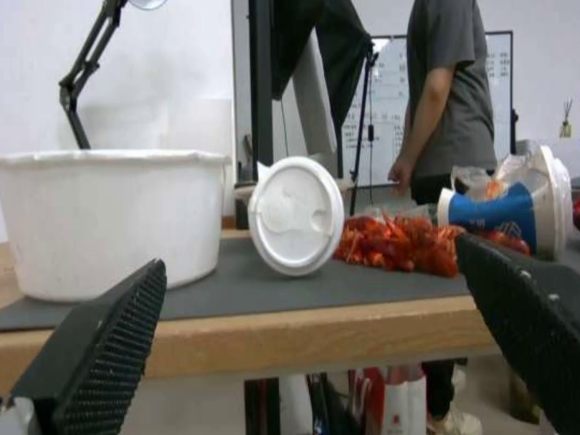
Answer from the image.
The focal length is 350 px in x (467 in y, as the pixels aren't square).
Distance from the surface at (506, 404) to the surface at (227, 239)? Approx. 165.4 cm.
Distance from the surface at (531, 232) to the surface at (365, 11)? Approx. 274.9 cm.
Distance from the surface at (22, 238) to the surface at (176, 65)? Approx. 61.4 cm.
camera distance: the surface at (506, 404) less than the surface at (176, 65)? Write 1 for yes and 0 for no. 0
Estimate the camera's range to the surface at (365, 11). Approx. 278.0 cm.
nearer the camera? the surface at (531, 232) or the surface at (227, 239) The surface at (531, 232).
